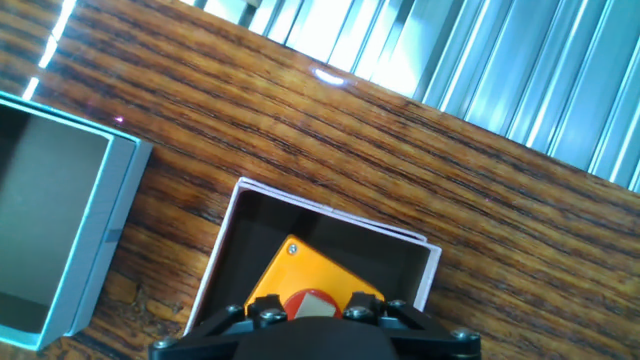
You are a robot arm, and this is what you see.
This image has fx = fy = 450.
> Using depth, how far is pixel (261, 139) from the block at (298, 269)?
12.4 cm
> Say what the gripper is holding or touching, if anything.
Unclear; its fingers overlap an orange object
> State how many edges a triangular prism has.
Nine
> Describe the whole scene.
Two open boxes sit on a glossy wooden surface with dark grain, one at the left edge and one near the bottom centre with an orange object inside. Dark gripper parts reach in from the bottom edge, and a shiny ridged surface fills the top right.
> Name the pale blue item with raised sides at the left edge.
An open box
